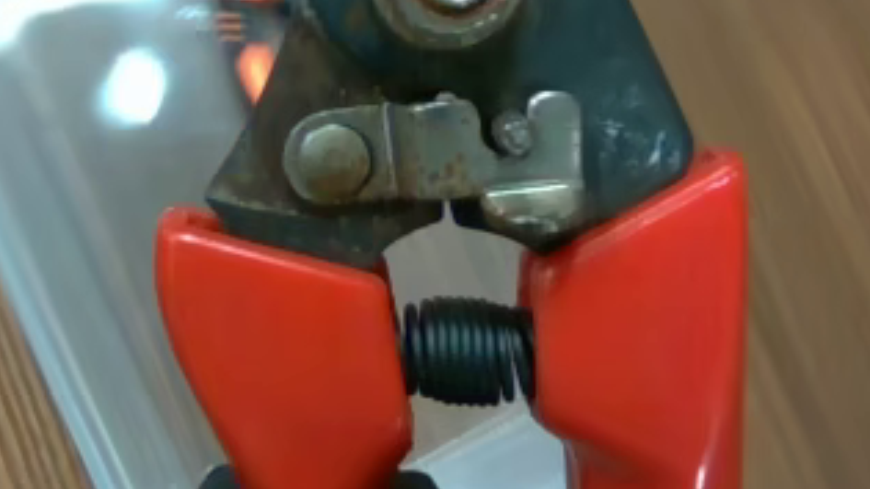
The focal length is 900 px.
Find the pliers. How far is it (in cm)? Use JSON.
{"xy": [468, 92], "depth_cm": 7.6}
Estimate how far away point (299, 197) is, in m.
0.079
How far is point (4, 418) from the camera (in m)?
0.349
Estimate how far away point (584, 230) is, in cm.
7.8
